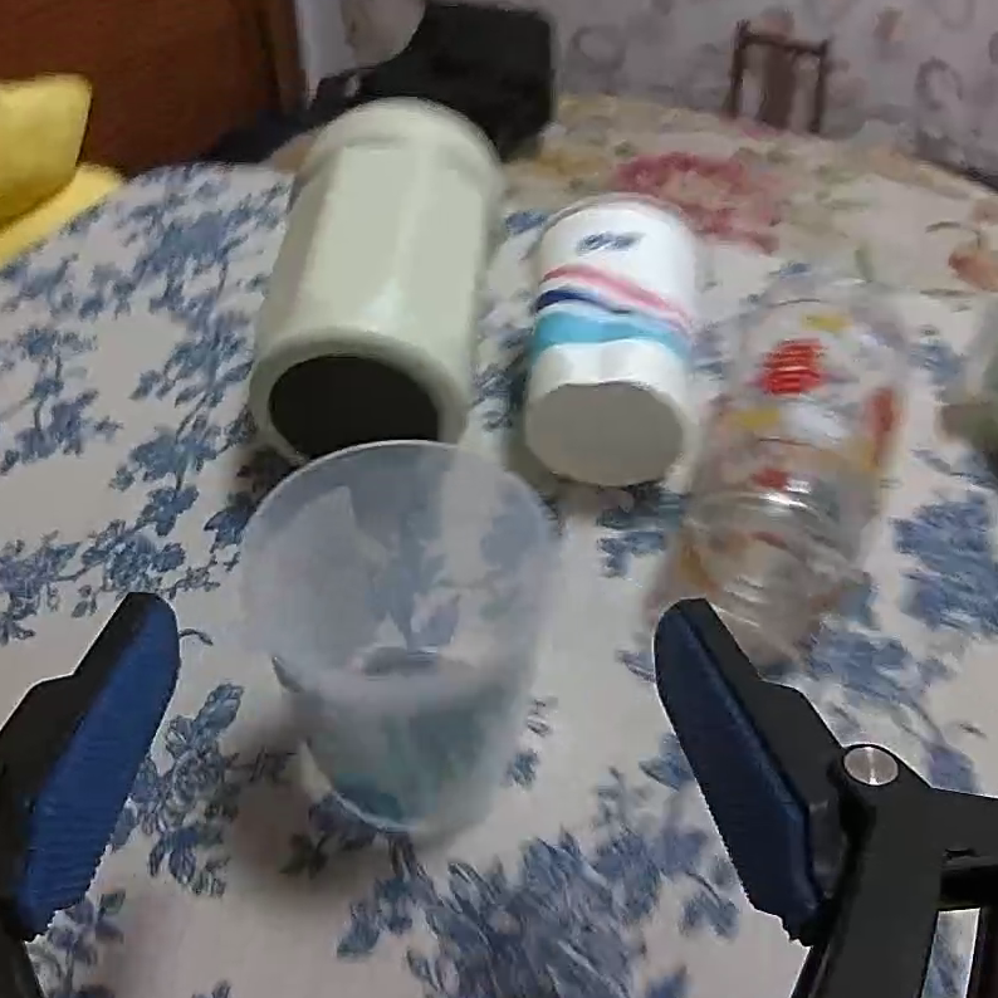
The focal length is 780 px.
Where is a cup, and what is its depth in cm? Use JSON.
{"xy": [608, 409], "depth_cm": 22.3}
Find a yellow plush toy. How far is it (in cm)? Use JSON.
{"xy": [29, 181], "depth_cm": 62.7}
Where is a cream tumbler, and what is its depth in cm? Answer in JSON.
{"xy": [371, 307], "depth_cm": 21.7}
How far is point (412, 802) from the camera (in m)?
0.149
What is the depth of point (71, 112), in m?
0.643
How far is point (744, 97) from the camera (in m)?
1.755
